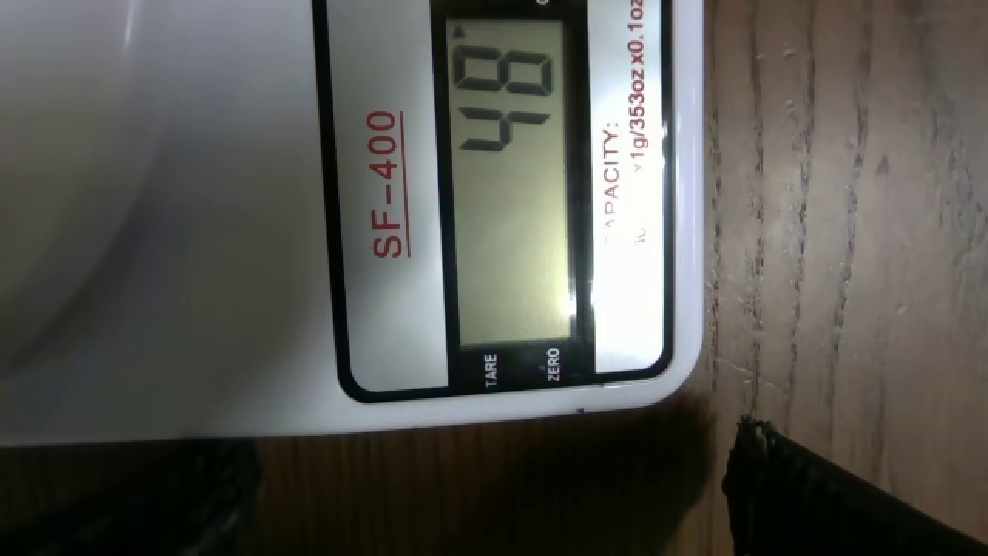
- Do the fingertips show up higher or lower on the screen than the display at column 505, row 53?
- Lower
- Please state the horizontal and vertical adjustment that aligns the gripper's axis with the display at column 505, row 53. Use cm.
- 0.2 cm right, 6.9 cm up
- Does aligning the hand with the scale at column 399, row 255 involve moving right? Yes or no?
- No
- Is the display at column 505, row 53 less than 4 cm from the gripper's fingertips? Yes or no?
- No
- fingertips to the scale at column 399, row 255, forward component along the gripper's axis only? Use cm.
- 0.6 cm
